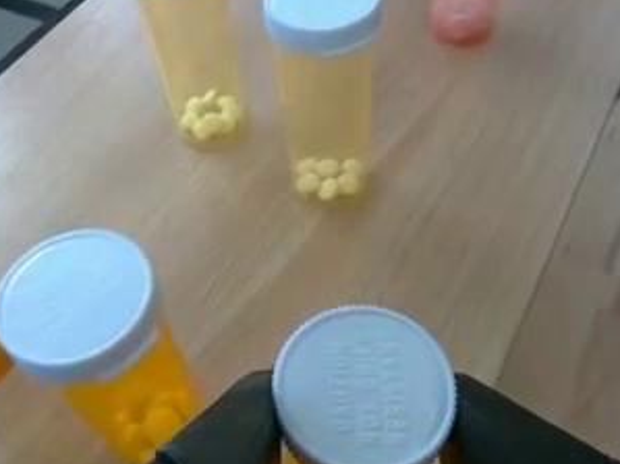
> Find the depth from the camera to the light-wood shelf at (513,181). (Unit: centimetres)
The depth is 19.4 cm.
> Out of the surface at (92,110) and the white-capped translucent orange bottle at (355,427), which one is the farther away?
The surface at (92,110) sits farther back.
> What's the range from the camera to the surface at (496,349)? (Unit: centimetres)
16.0 cm.
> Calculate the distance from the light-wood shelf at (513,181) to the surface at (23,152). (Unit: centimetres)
I'd say 15.0 cm.
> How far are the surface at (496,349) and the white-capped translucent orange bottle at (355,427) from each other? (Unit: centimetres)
About 8.1 cm.
